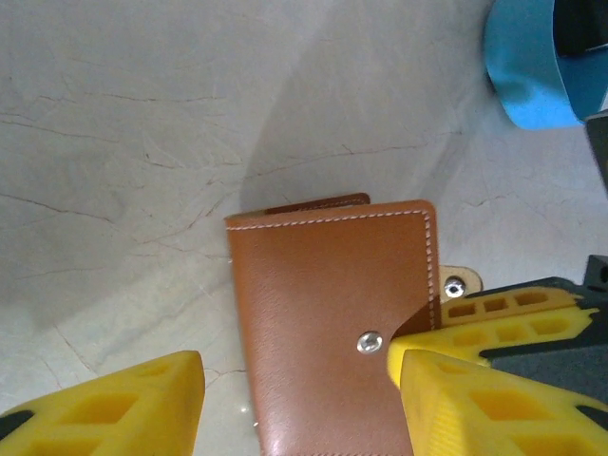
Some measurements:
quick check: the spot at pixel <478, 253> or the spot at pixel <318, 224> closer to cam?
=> The spot at pixel <318, 224>
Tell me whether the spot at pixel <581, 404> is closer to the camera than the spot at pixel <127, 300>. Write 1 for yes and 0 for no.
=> 1
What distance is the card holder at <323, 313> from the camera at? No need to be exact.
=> 14 centimeters
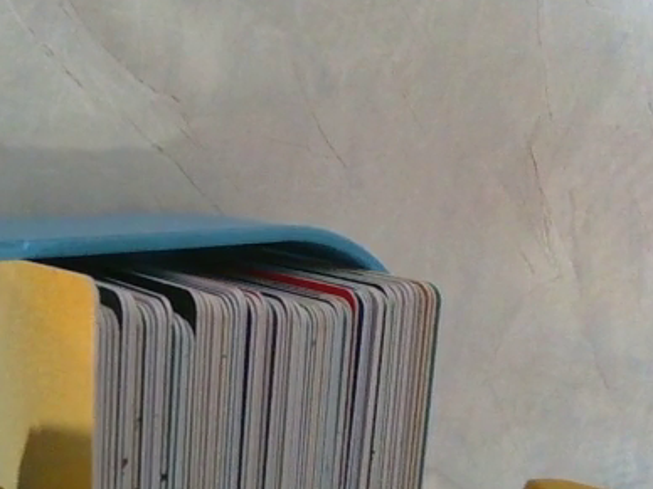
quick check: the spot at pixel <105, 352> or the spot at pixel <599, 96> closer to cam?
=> The spot at pixel <105, 352>
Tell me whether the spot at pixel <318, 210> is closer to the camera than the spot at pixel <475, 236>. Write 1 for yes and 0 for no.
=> 1
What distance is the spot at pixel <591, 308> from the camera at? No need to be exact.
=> 28 centimeters
